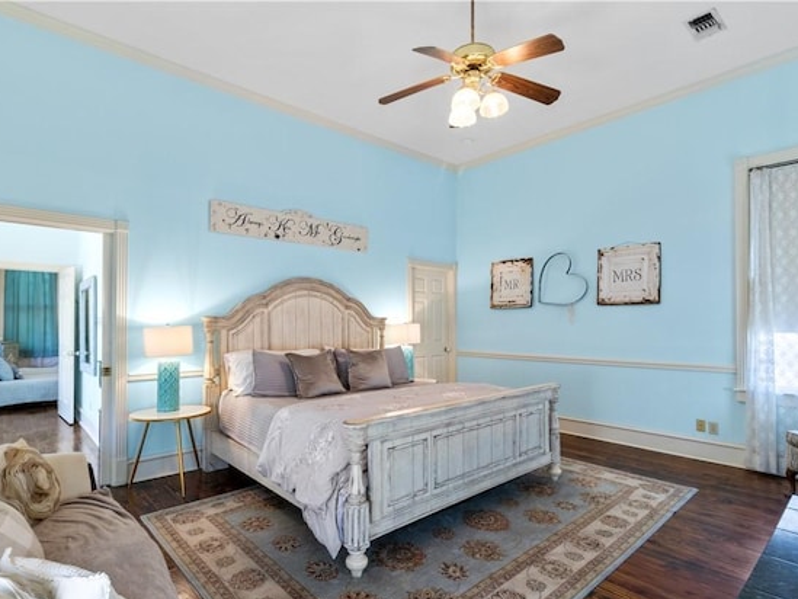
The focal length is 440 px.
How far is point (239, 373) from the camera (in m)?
3.680
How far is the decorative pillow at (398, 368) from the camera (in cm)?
437.5
